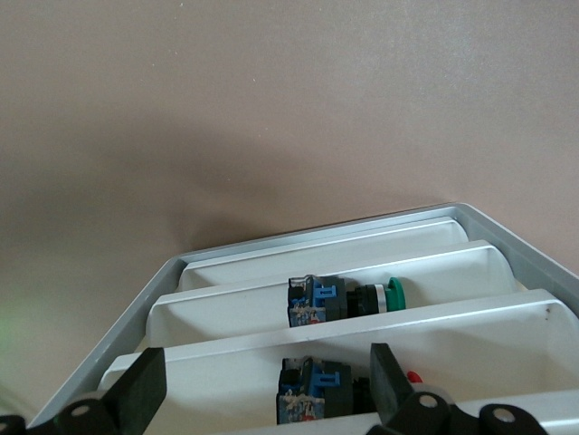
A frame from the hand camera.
Is the green-capped push-button at pixel 349,298 more remote from the camera than the spot at pixel 449,378?
Yes.
Depth of the spot at pixel 261,317 from the viewer? Report lengths in cm.
The camera is 26.2 cm from the spot at pixel 261,317.
What depth would a depth sensor at the camera report for the spot at pixel 195,228? Report lengths in cm.
Looks like 34.3 cm.
